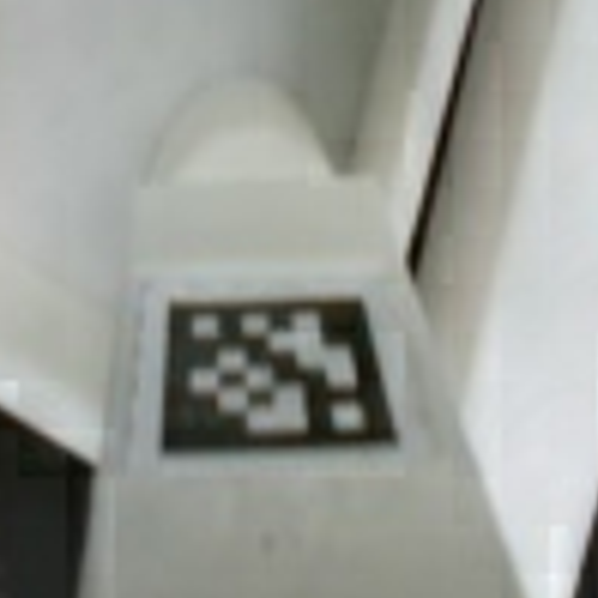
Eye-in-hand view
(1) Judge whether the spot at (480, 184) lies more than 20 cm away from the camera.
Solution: no
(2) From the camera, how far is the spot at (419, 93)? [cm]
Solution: That's 12.5 cm.
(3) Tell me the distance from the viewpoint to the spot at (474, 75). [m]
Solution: 0.139 m, roughly.
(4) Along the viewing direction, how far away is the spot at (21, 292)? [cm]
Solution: The spot at (21, 292) sits about 14.0 cm away.
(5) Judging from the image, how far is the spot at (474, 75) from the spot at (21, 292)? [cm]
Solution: It comes to 6.9 cm.
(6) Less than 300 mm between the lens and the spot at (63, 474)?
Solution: yes
